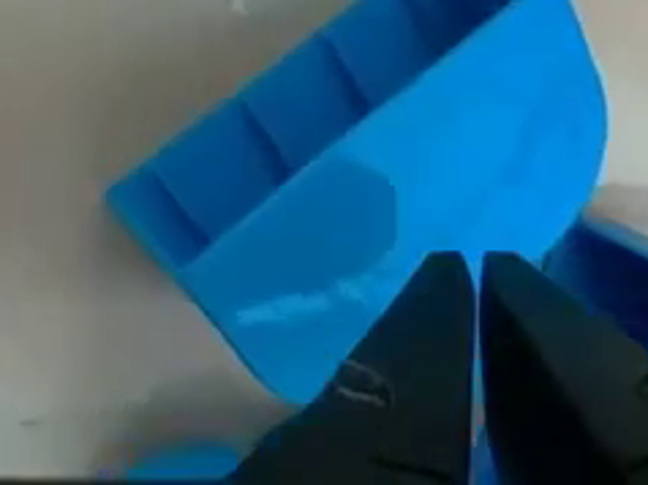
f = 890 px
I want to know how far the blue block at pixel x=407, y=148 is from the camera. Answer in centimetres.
Looking through the camera, the blue block at pixel x=407, y=148 is about 11.4 cm away.
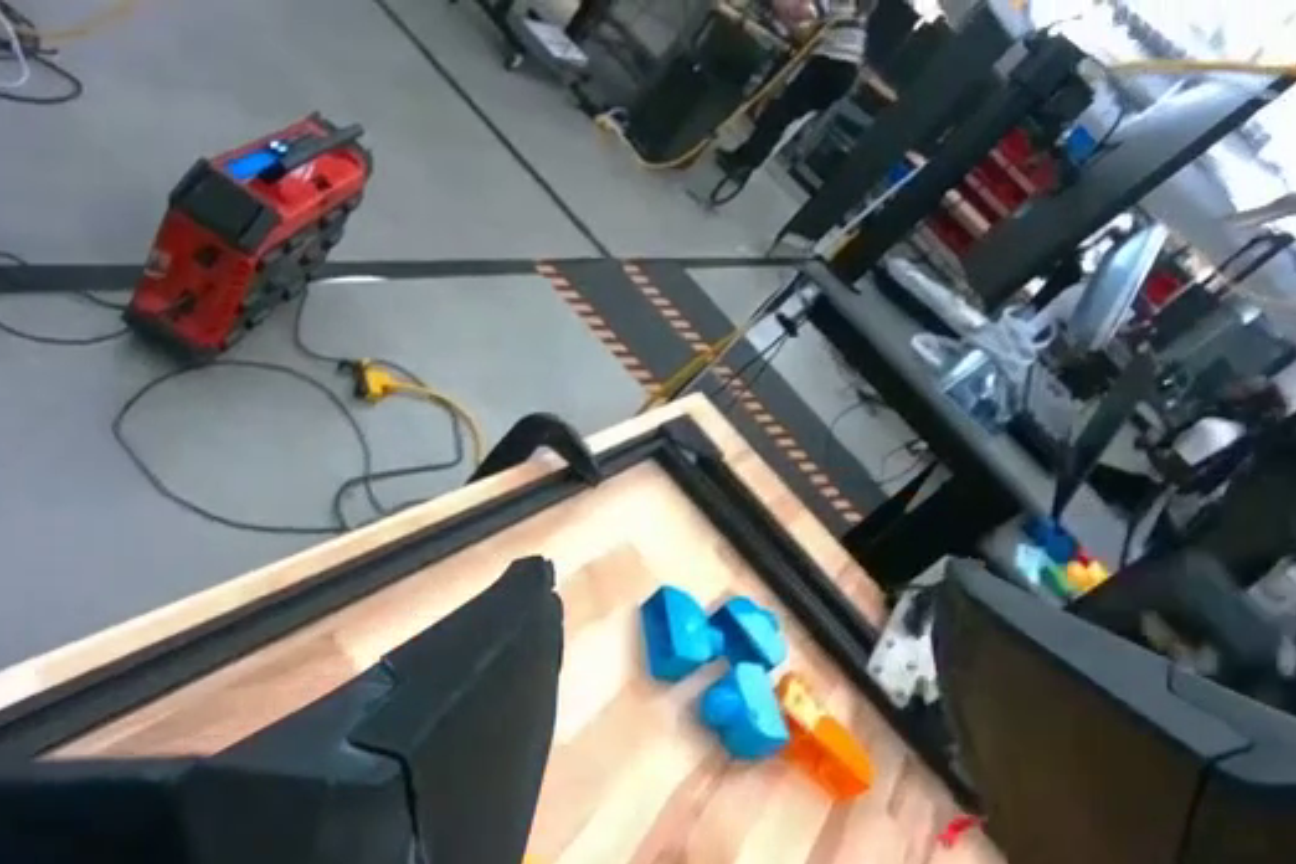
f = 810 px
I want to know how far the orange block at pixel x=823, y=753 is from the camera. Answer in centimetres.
Looking through the camera, the orange block at pixel x=823, y=753 is about 61.4 cm away.
